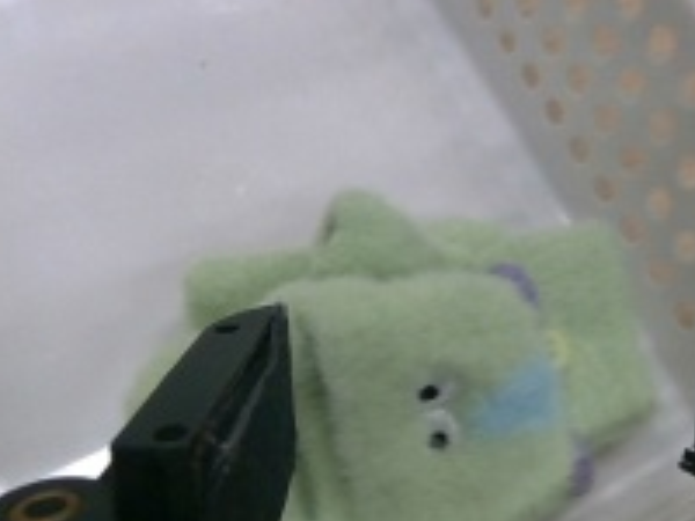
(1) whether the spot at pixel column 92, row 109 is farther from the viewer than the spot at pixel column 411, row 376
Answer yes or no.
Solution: yes
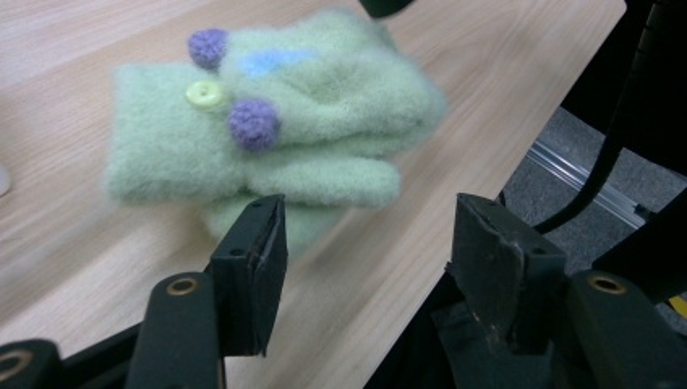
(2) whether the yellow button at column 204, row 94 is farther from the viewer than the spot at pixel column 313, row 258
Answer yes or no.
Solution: no
